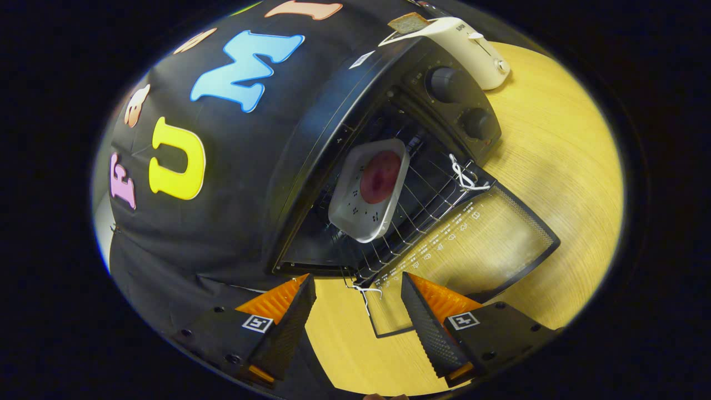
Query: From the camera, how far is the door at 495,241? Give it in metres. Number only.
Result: 0.161
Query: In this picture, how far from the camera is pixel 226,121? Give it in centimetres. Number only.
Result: 36.7
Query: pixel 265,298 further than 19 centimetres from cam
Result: No.
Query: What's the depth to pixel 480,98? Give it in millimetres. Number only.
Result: 110
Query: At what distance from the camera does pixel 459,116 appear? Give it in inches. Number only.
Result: 4.9
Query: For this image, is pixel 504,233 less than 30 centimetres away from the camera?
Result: Yes.
